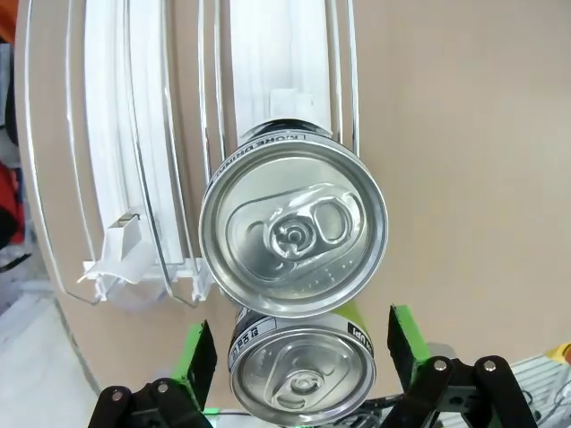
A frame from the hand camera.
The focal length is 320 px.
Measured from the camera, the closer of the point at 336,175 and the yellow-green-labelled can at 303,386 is the point at 336,175.
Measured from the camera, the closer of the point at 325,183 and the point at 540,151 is the point at 325,183.
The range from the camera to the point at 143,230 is 233 mm.
